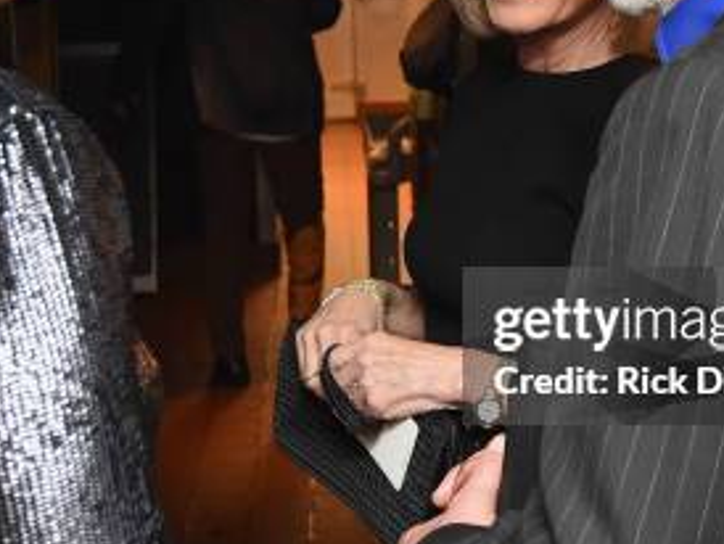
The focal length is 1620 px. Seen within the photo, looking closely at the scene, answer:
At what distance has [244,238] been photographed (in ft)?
21.6

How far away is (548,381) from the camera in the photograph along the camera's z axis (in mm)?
1258

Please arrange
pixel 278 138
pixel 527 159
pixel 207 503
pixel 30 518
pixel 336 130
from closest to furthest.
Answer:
pixel 30 518 < pixel 527 159 < pixel 207 503 < pixel 278 138 < pixel 336 130

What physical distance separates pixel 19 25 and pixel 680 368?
481 cm

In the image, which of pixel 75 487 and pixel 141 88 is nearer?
pixel 75 487

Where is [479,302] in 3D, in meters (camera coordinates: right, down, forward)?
(0.15, 0.04, 2.09)

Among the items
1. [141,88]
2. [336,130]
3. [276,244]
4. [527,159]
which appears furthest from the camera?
[336,130]

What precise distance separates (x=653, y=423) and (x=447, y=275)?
980 millimetres

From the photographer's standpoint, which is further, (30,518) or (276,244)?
(276,244)

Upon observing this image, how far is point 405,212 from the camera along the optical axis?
994cm

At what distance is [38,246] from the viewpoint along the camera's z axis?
107 centimetres

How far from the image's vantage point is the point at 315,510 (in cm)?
506

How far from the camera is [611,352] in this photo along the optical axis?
1.19 metres

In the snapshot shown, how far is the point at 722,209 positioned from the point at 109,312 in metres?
0.43

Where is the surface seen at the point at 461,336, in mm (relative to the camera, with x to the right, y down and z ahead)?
(129, 84, 2139)

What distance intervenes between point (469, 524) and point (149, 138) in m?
6.83

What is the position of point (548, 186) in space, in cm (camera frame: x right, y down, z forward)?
(24, -11, 209)

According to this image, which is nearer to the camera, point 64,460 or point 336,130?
point 64,460

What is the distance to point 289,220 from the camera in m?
6.39

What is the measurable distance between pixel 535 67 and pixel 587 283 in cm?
104

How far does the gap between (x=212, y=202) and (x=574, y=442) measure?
5.37 meters

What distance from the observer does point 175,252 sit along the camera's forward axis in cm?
997

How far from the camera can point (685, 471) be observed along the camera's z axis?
1.15m
